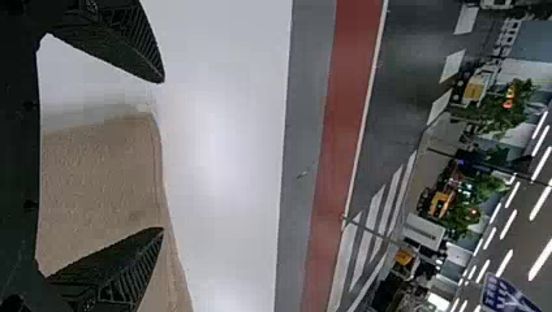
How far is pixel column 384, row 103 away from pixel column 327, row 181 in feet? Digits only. 4.5
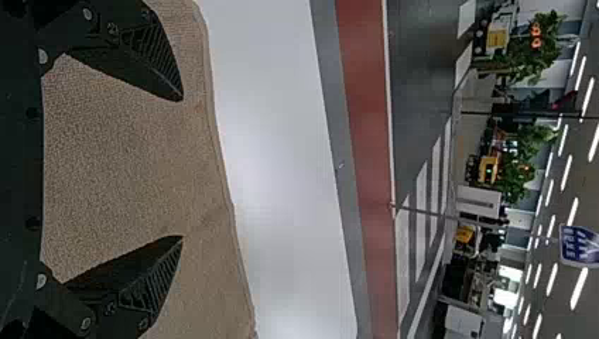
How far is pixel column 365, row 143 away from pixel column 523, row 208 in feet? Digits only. 30.9
